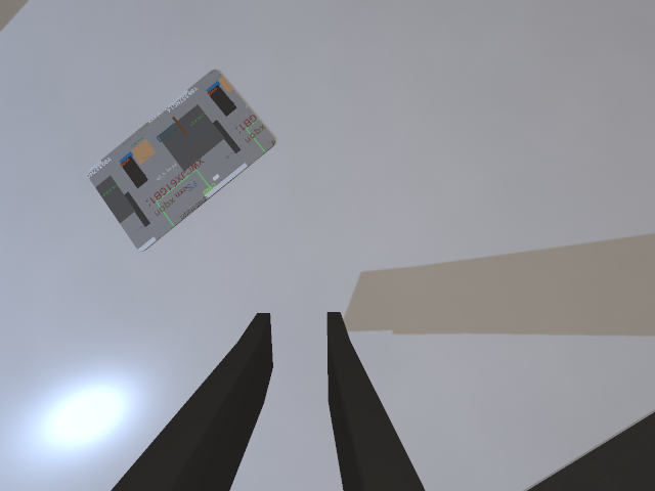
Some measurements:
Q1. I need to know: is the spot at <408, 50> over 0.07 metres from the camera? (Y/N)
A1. Y

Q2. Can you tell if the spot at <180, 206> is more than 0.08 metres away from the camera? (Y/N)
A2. Y

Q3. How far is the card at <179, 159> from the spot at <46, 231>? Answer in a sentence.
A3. The spot at <46, 231> lies at a distance from the card at <179, 159> of about 0.079 metres.

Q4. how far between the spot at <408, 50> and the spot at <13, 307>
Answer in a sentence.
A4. The Euclidean distance from the spot at <408, 50> to the spot at <13, 307> measures 0.233 metres.

